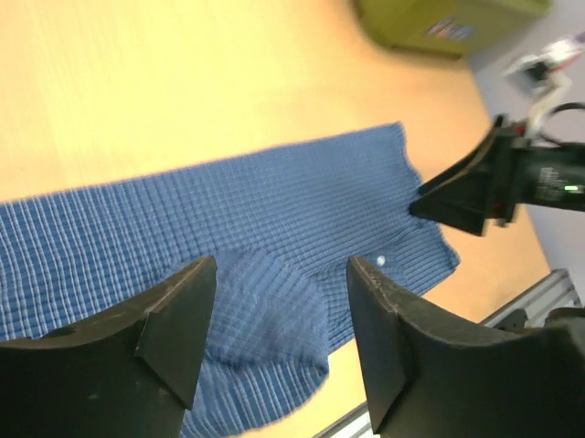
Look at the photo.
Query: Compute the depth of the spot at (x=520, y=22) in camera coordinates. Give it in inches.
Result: The depth is 25.7 in.
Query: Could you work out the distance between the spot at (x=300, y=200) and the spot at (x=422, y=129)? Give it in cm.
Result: Around 32.1 cm, point to point.
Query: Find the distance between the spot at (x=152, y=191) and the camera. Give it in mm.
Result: It's 347 mm away.
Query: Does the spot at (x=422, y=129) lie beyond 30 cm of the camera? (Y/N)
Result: Y
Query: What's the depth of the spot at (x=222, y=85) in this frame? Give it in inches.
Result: Approximately 17.0 in.
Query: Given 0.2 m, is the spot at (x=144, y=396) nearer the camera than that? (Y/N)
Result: Y
